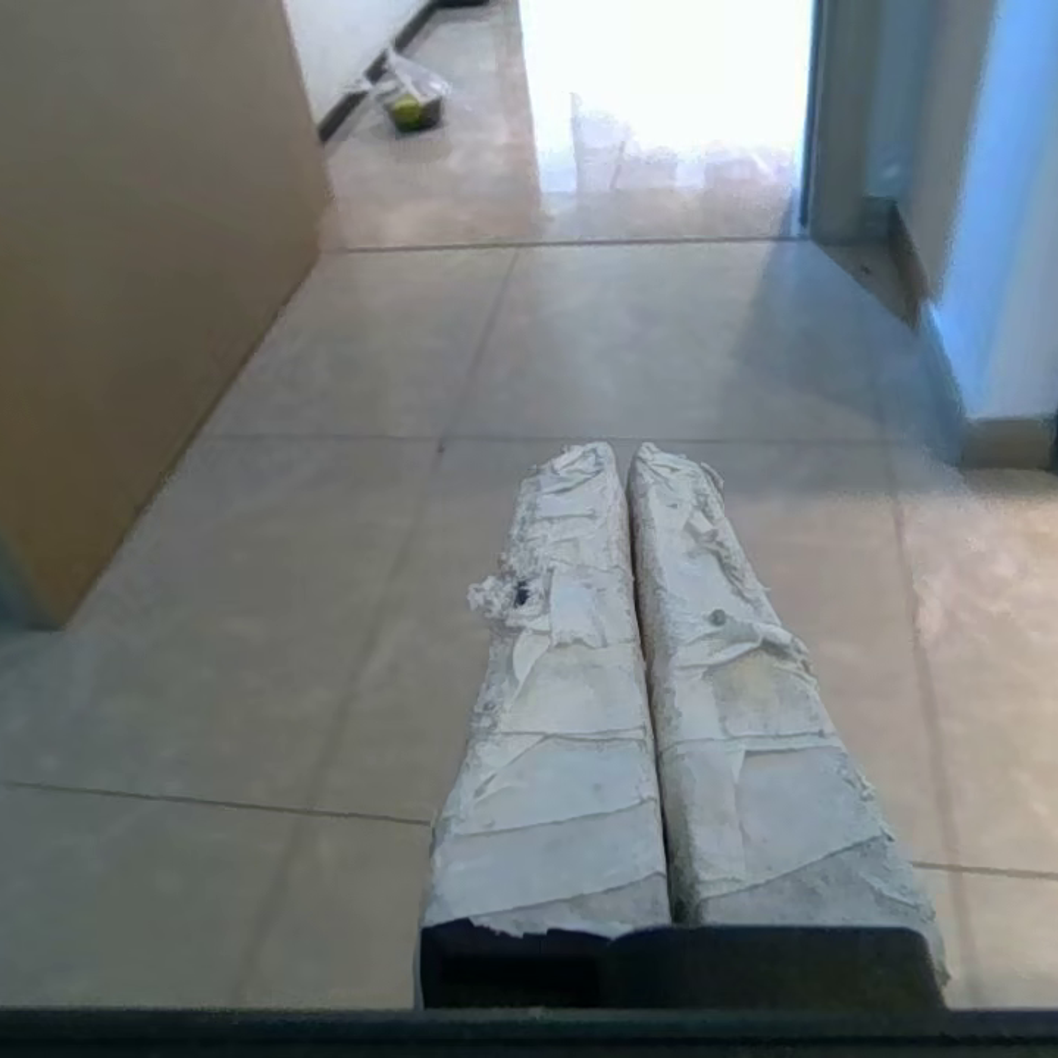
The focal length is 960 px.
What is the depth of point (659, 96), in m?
2.356
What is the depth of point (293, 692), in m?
1.055
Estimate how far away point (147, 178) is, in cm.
131.3
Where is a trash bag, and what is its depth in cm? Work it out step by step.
Pixel: (409, 90)
Edges: (378, 80), (441, 115)
Span in the image = √((441 - 378)² + (115 - 80)²) = 72 px
Actual span ≈ 17.2 cm
Depth = focal length · actual span / span in the image = 960 · 17.2 / 72 = 229.3 cm
